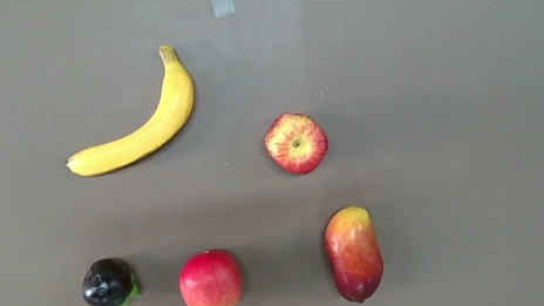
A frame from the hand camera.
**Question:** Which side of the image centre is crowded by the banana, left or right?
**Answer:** left

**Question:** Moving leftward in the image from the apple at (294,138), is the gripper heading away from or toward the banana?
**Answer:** toward

